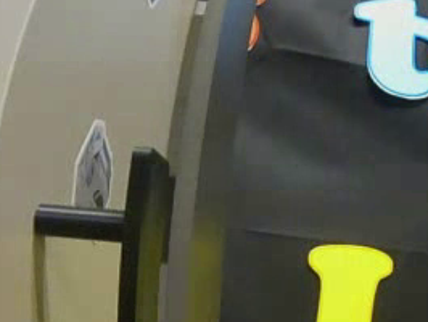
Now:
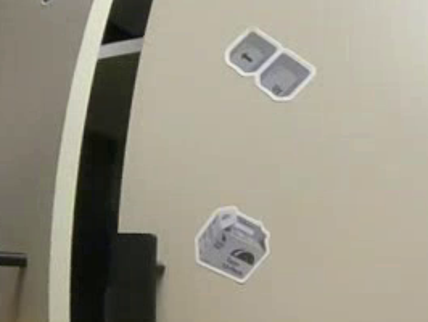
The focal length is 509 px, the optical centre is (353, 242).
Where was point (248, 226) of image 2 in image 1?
out of view
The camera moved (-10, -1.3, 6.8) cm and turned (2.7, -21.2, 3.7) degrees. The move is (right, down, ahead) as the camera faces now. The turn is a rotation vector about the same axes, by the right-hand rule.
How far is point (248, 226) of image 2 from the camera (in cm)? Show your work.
Same point in image 1: out of view, so can't triangulate
Depth ≈ 29.3 cm
